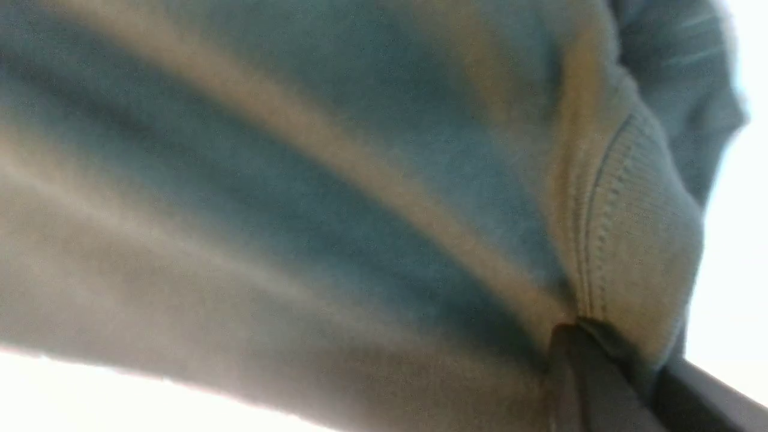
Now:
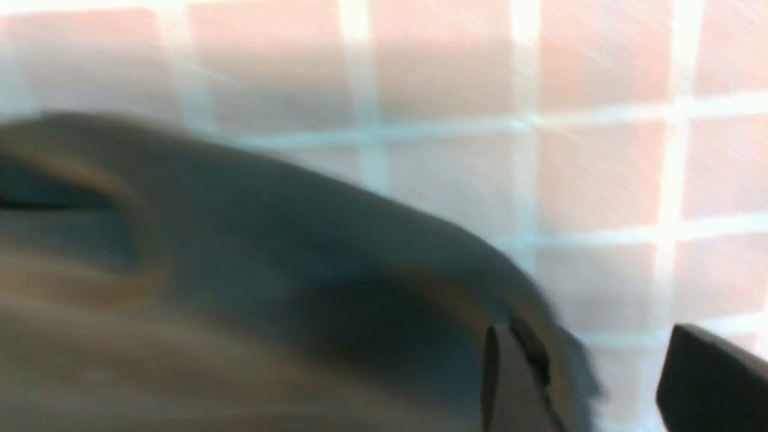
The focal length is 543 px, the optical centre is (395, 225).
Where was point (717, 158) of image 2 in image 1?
out of view
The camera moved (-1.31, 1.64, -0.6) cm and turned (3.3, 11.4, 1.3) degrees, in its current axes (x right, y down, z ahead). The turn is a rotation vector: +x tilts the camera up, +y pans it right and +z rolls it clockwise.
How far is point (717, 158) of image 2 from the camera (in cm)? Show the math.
Match in image 1: out of view, so can't triangulate
Depth by eye ≈ 17.0 cm
